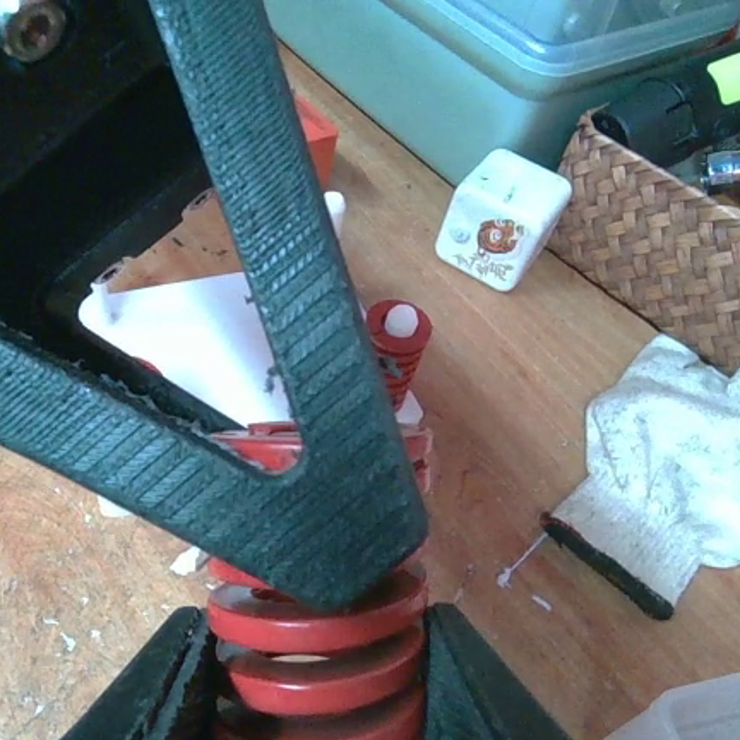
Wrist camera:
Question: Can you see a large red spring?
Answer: Yes.

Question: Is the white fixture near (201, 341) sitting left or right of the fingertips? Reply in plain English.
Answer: In the photo, the white fixture near (201, 341) is found to the left of the gripper.

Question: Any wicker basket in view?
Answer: Yes.

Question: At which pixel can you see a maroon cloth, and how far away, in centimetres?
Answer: I can't find the maroon cloth in this picture.

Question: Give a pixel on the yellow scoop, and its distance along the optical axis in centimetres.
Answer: There isn't a yellow scoop in this view.

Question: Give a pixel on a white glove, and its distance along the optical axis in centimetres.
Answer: (706, 454), 34 centimetres

